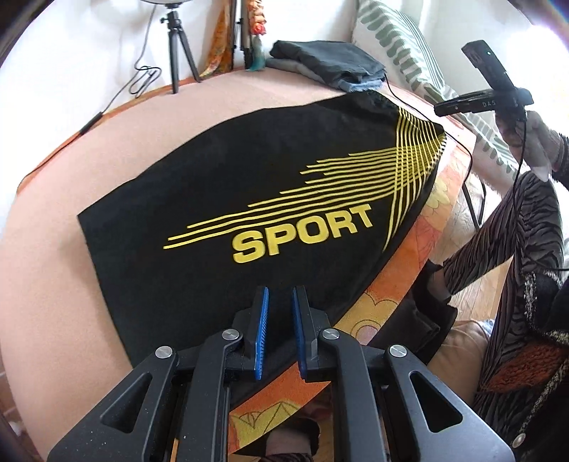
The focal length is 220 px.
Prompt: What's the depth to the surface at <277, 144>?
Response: 22.2 centimeters

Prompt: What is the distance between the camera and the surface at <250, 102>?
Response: 31.1 centimeters

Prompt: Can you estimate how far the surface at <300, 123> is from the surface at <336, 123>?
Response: 5.1 centimeters

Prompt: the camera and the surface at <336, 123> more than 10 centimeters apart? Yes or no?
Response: yes

